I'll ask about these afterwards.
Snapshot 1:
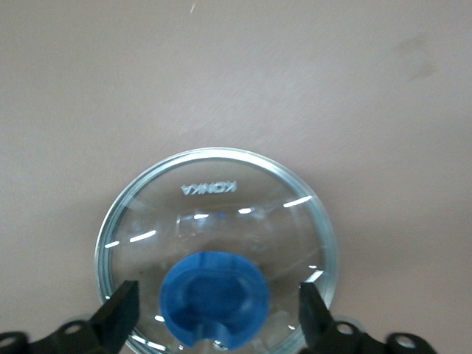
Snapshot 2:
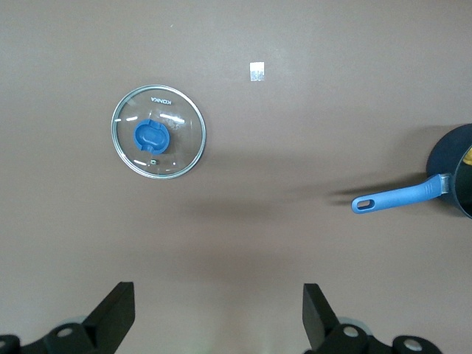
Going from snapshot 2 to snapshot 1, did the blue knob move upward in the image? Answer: No.
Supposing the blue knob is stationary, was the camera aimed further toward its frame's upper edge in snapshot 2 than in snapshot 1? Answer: No.
